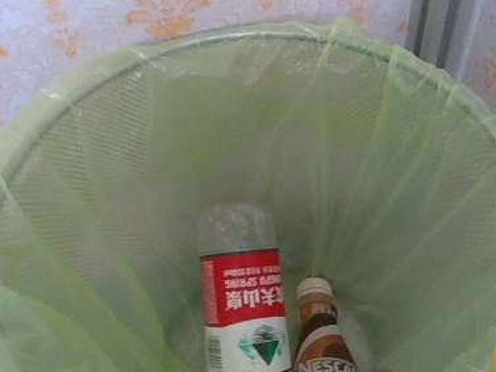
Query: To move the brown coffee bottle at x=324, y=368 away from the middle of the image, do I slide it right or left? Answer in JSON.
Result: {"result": "right"}
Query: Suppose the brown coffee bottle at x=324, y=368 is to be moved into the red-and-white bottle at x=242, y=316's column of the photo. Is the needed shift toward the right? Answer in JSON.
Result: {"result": "no"}
